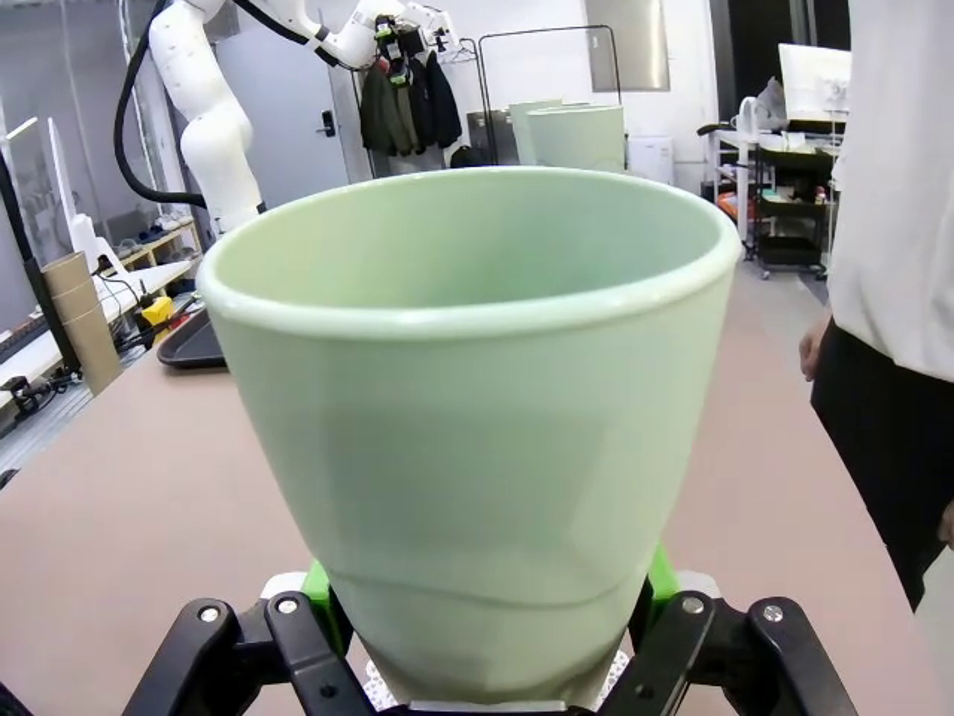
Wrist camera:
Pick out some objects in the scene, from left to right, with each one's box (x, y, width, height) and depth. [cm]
white desk: [0, 261, 194, 148], 87.1 cm
brown cardboard tube: [43, 254, 79, 141], 66.5 cm
white monitor: [48, 118, 80, 158], 92.5 cm
yellow tool: [142, 297, 32, 48], 91.2 cm
black tray: [158, 310, 69, 60], 49.8 cm
dark jacket: [361, 63, 50, 92], 386.7 cm
dark jacket: [395, 87, 30, 67], 369.1 cm
dark jacket: [408, 58, 29, 90], 371.4 cm
dark jacket: [426, 52, 36, 97], 375.0 cm
clear plastic bag: [757, 78, 32, 53], 287.4 cm
white monitor: [780, 45, 71, 77], 212.8 cm

